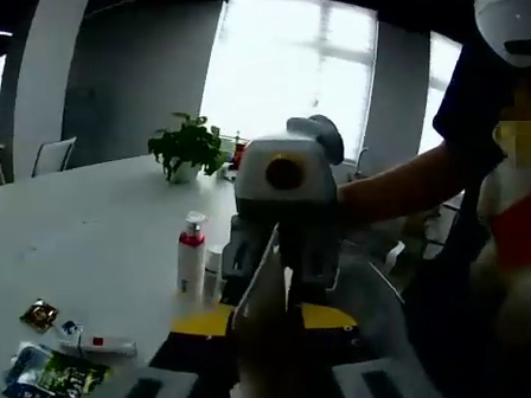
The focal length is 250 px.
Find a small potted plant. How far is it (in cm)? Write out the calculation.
Pixel: (190, 148)
Opposite edges: (161, 162), (211, 132)
Size in the image = sqrt((211 - 161)^2 + (162 - 132)^2) = 58 px
Physical size: about 28.0 cm
Distance from the camera = focal length * physical size / size in the image = 250 * 28.0 / 58 = 120.7 cm
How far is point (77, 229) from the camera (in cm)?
57.2
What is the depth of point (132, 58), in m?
2.662
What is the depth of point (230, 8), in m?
2.392
